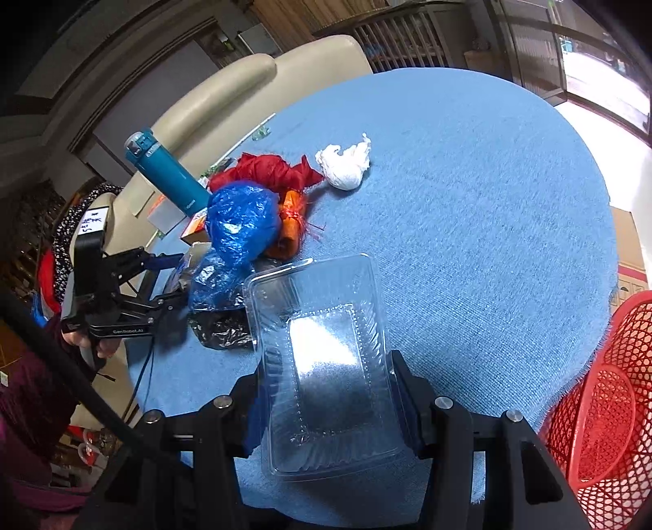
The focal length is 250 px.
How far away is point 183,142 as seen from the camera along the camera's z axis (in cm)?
58.2

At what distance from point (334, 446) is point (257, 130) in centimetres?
78.6

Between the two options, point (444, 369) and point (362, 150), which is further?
point (362, 150)

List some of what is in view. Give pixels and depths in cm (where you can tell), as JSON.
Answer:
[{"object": "clear plastic clamshell container", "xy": [321, 358]}, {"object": "red mesh basket", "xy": [602, 399]}, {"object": "crumpled white tissue", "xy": [346, 163], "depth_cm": 21.8}]

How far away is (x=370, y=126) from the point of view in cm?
30.7

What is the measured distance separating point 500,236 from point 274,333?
0.523ft

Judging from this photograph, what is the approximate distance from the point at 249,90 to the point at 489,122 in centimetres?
73.3

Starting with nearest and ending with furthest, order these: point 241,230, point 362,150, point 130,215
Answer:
1. point 241,230
2. point 362,150
3. point 130,215

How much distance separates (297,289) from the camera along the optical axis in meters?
0.13

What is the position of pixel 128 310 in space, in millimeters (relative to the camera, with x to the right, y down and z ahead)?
(-183, 21, 174)

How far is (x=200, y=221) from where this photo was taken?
27.1cm

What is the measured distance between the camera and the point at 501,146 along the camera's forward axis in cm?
18.0

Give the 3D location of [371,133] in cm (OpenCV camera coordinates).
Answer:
(5.8, -21.2, 29.4)

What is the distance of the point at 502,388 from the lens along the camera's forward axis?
100 mm

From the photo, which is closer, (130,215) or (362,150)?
(362,150)

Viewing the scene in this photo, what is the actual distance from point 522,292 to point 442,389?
75mm

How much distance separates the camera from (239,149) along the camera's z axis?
1.912ft

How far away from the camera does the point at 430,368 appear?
12.5cm
